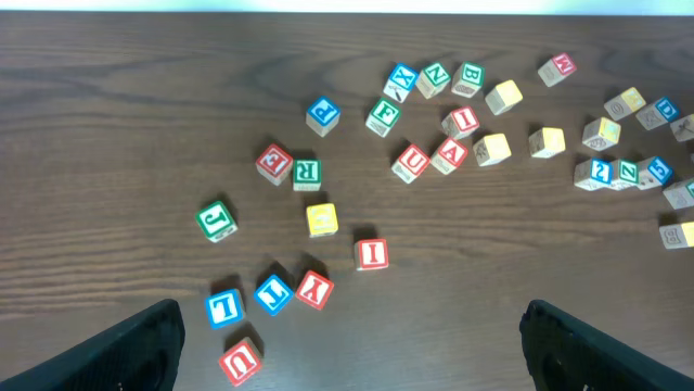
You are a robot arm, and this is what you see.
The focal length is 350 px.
- Suppose the yellow block at pixel [321, 215] is pushed on its right side, camera view. Does it slide toward the green block at pixel [473, 71]?
- no
- Moving from the green block at pixel [473, 71] to the yellow block at pixel [321, 215], does the horizontal pixel coordinate increase?
- no
